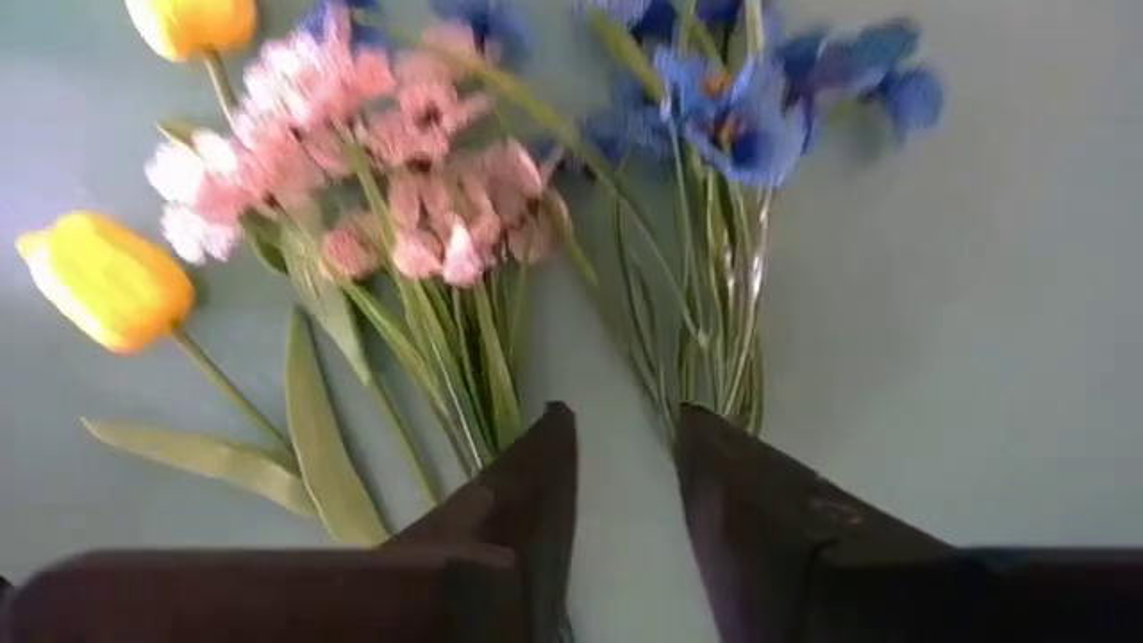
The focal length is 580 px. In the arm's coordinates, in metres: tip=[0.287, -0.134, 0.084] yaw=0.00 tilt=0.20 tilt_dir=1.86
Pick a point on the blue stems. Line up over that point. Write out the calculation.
Blue stems: at (715, 359)
Going straight down, the gripper lands at: (622, 342)
Error right in the image: about 0.028 m
Error up in the image: about -0.001 m
Image right, in the arm's axes = (cos(yaw), sin(yaw)) = (cos(0.00), sin(0.00)) = (1.000, 0.000)
Image up, in the arm's axes = (-sin(yaw), cos(yaw)) = (0.000, 1.000)
Move = error right * image right + error up * image up = 0.028 * (1.000, 0.000) + (-0.001) * (0.000, 1.000) = (0.028, -0.001) m
Goal = tip + move = (0.287, -0.134) + (0.028, -0.001) = (0.315, -0.135) m
Length of the move = sqrt(0.028^2 + (-0.001)^2) = 0.028 m
Lined up to begin with (within 0.02 m)? 0.028 >= 0.02, so no
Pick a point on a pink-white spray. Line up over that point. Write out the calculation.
Pink-white spray: at (417, 145)
Going straight down, the gripper lands at: (622, 342)
Error right in the image: about -0.057 m
Error up in the image: about 0.060 m
Image right, in the arm's axes = (cos(yaw), sin(yaw)) = (cos(0.00), sin(0.00)) = (1.000, 0.000)
Image up, in the arm's axes = (-sin(yaw), cos(yaw)) = (0.000, 1.000)
Move = error right * image right + error up * image up = -0.057 * (1.000, 0.000) + 0.060 * (0.000, 1.000) = (-0.057, 0.060) m
Goal = tip + move = (0.287, -0.134) + (-0.057, 0.060) = (0.230, -0.074) m
Length of the move = sqrt((-0.057)^2 + 0.060^2) = 0.083 m
Lined up to begin with (within 0.02 m)? 0.083 >= 0.02, so no
